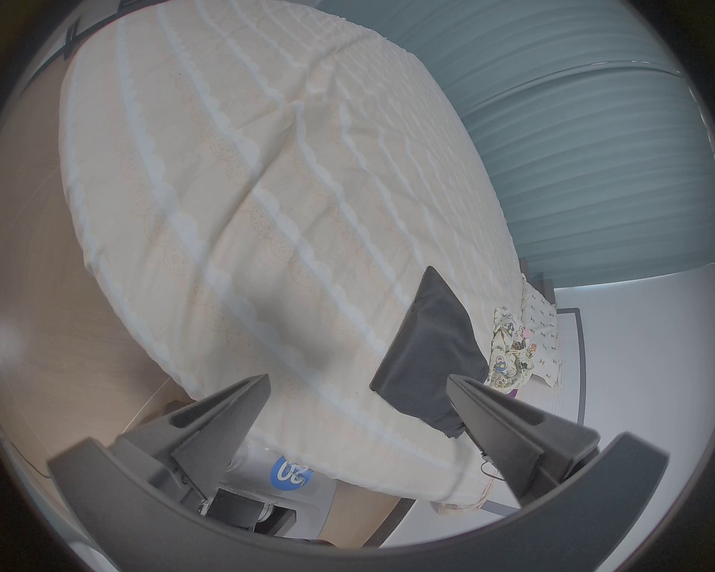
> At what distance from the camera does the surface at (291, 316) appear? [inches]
6 in
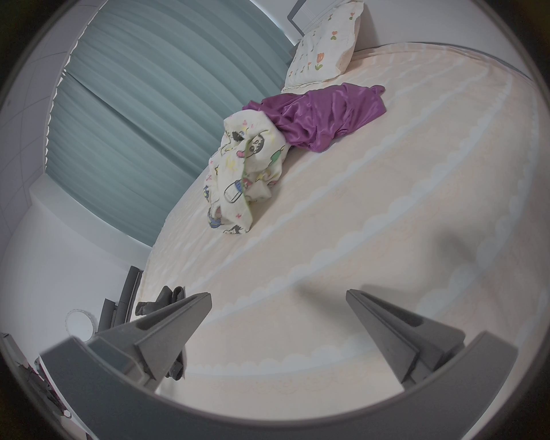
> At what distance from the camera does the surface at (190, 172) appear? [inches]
58 in
